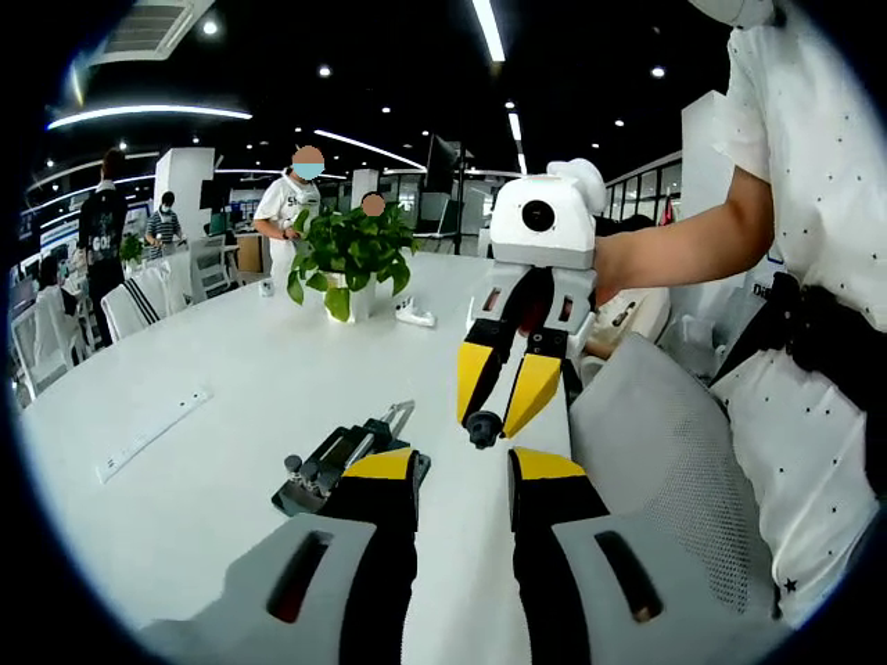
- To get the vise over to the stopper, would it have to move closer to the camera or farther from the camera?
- closer
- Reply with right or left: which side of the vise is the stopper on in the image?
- right
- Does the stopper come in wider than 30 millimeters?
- no
